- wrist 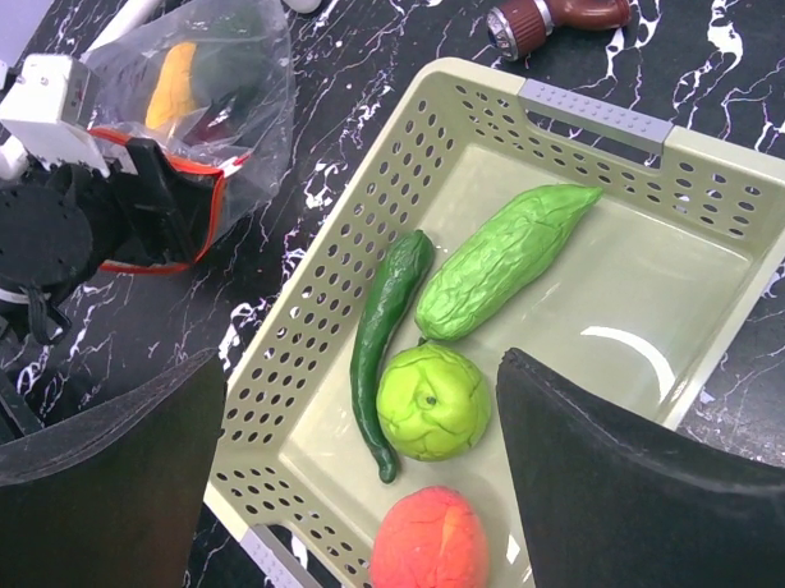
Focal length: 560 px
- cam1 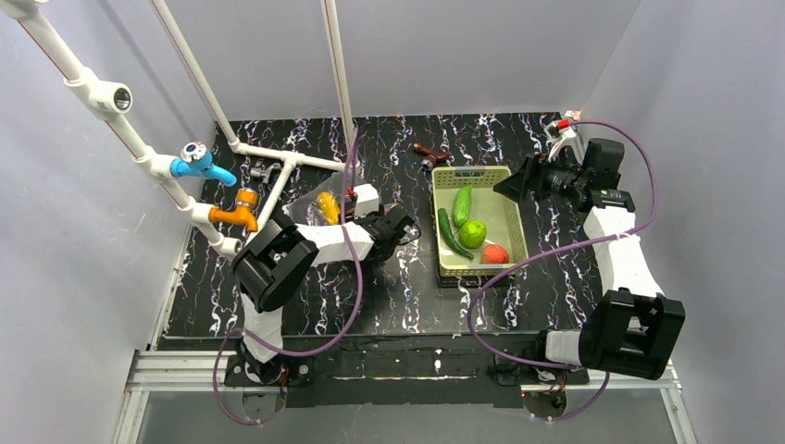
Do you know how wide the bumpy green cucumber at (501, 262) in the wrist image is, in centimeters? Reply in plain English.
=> The bumpy green cucumber at (501, 262) in the wrist image: about 4.4 centimeters.
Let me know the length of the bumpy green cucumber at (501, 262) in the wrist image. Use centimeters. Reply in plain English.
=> I'd put the bumpy green cucumber at (501, 262) in the wrist image at 12.7 centimeters.
